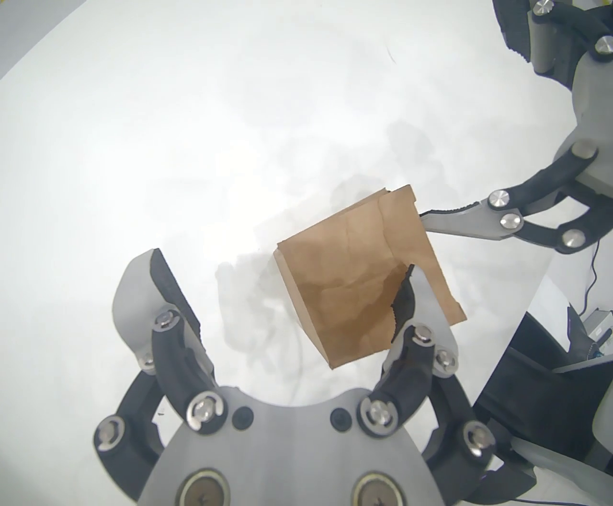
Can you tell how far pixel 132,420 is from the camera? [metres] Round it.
0.07 metres
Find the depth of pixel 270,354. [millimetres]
207 millimetres
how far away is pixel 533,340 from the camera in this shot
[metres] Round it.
0.51 metres
